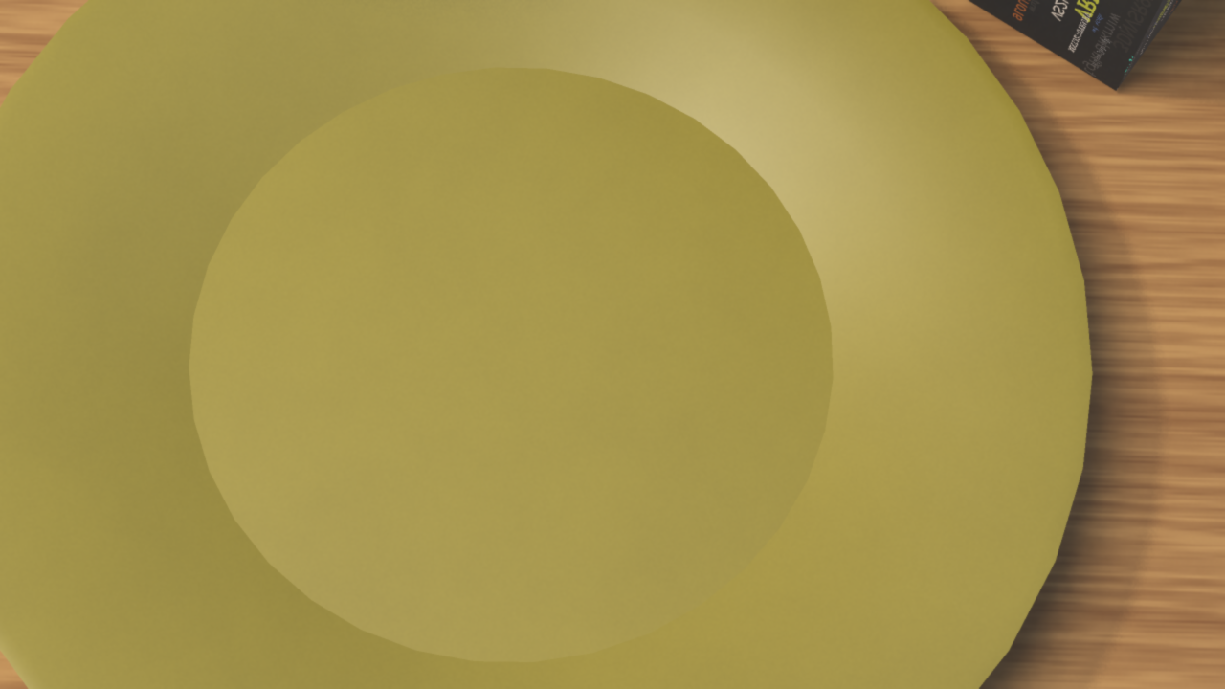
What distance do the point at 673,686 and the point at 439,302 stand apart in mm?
87

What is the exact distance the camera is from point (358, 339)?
1.278ft

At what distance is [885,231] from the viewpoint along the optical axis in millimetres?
396

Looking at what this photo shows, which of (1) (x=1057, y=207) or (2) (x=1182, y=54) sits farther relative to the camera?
(2) (x=1182, y=54)

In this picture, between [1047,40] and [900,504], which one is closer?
[900,504]

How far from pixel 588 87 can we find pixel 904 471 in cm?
10.2

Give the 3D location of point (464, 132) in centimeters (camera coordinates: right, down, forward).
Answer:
(-2.9, -4.2, 40.7)

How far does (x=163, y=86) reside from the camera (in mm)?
399

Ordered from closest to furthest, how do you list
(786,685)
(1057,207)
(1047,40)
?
(786,685) → (1057,207) → (1047,40)

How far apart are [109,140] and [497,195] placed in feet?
0.247

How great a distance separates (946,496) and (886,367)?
2.9 cm

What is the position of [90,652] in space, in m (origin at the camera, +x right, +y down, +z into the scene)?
(-0.090, 0.053, 0.353)

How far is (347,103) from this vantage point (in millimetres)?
409

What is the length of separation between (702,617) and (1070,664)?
0.068 m

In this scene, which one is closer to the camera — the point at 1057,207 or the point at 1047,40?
the point at 1057,207

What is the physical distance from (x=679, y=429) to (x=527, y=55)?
85mm

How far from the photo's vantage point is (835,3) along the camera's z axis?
0.408 meters

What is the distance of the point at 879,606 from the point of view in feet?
1.193

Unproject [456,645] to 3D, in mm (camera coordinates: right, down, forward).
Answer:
(-28, 54, 367)

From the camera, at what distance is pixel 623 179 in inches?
15.92

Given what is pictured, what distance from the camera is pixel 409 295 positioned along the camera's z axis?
393 millimetres

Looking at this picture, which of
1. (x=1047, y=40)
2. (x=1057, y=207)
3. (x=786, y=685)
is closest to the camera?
(x=786, y=685)

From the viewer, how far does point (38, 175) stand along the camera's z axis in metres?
0.388
